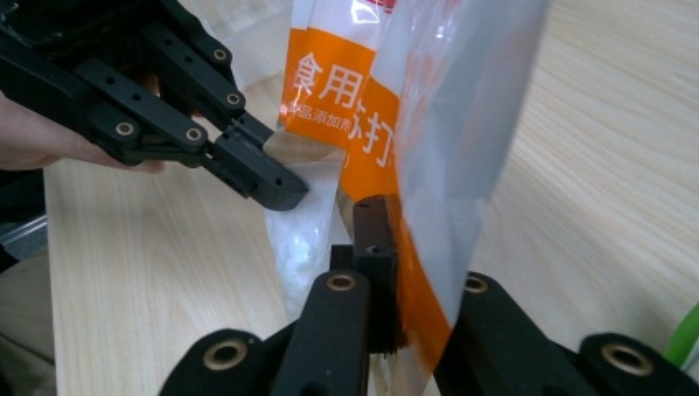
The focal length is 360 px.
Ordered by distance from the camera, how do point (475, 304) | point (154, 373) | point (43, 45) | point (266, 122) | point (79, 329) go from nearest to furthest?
point (475, 304) → point (43, 45) → point (154, 373) → point (79, 329) → point (266, 122)

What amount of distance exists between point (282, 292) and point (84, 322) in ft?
0.411

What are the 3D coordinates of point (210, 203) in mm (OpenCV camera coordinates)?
(-96, 4, 247)

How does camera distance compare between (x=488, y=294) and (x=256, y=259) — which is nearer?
(x=488, y=294)

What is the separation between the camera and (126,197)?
10.43 inches

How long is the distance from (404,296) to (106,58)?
0.478 feet

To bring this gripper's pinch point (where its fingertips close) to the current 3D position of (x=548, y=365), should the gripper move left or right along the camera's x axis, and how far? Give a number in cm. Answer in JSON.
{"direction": "right", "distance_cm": 1.9}

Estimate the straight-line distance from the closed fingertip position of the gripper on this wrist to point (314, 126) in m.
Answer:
0.050

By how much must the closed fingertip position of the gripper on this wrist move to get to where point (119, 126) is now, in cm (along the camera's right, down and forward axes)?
(-9.3, -3.3, 1.8)

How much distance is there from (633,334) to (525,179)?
0.094m

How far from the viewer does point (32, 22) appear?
0.126 meters

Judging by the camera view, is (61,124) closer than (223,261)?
Yes

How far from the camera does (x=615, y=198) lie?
0.198 m

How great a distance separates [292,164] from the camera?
0.156m

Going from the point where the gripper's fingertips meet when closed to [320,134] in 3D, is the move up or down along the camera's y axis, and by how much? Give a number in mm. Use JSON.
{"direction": "up", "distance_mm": 32}

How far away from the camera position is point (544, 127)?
23.4 cm

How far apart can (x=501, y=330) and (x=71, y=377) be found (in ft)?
0.778

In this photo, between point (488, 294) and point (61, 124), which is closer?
point (488, 294)

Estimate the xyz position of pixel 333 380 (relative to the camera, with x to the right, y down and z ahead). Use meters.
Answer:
(-0.002, 0.025, 0.049)

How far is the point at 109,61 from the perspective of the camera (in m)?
0.141

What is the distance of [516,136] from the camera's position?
234 mm

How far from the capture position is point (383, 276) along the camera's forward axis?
0.257 ft

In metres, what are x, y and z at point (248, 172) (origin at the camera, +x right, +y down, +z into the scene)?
(-0.042, -0.010, 0.148)

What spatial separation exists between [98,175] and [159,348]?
0.164 metres

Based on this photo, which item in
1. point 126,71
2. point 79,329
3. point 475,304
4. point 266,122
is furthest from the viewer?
point 266,122

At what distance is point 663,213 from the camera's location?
189mm

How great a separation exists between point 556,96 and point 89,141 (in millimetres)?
270
